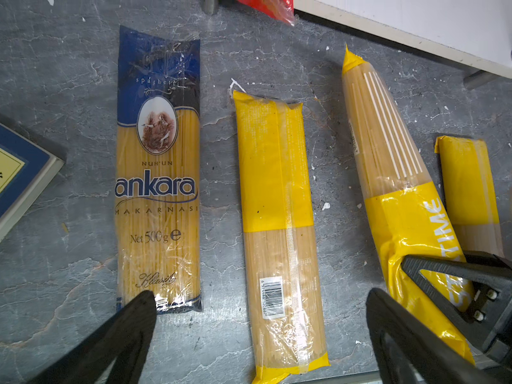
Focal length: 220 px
(1) how far the blue book located at <12, 167> from gripper fingers
Reply in plain English.
Solution: Something like 24.7 centimeters.
(2) To grab the barcode bag located at <285, 303>, do I steer left or right? Reply in plain English.
Solution: Right, as far as I can tell.
(3) I need the approach-axis distance from the fingertips to the barcode bag located at <285, 303>. Reply in plain English.
Solution: 8.9 centimeters ahead.
